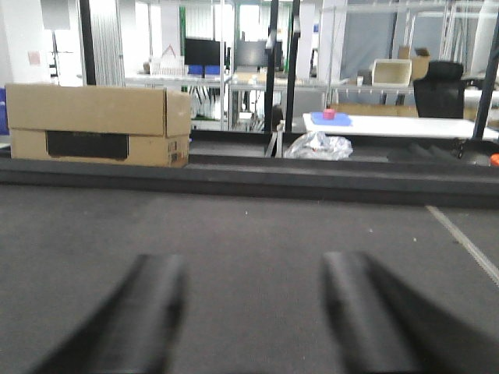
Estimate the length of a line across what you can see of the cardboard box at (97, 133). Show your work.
Physical size ≈ 22.0 cm
Opposite edges: (96, 162), (99, 86)
Size in pixels = √((99 − 96)² + (162 − 86)²) = 76 px
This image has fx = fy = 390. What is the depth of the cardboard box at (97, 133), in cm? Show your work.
Distance = focal length × physical size ÷ size in pixels = 390 × 22.0 ÷ 76 = 112.9 cm
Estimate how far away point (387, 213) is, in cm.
99.6
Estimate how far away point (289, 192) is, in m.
1.079
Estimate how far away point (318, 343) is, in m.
0.563
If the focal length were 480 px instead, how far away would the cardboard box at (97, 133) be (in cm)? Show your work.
Distance = focal length × physical size ÷ size in pixels = 480 × 22.0 ÷ 76 = 138.9 cm
